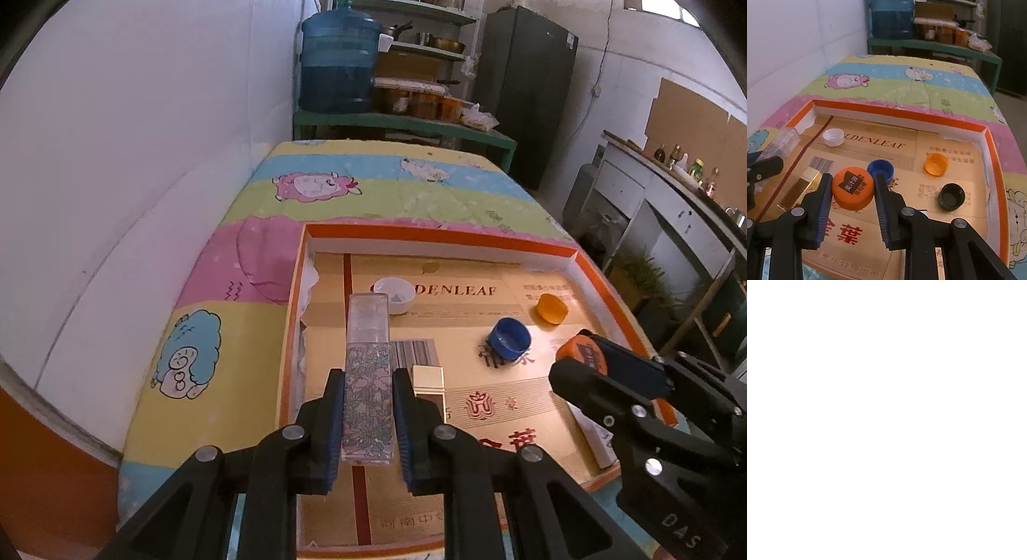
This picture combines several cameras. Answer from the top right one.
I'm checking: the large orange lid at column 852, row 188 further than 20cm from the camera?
No
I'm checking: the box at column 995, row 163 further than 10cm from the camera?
Yes
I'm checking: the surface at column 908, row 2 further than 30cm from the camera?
Yes
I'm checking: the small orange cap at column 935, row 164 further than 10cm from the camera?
Yes
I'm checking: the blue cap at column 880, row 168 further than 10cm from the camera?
Yes
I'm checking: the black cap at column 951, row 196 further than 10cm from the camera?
Yes
